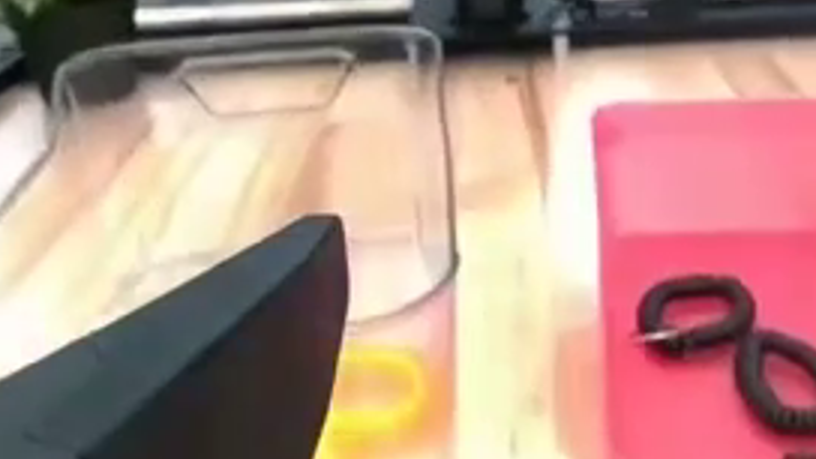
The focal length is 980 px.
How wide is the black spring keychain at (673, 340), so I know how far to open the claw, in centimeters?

5.1 centimeters.

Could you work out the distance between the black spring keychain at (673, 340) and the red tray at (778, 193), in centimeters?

12.2 centimeters.

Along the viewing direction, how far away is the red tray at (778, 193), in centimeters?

48.3 centimeters.

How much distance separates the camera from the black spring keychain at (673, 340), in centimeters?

39.2 centimeters.

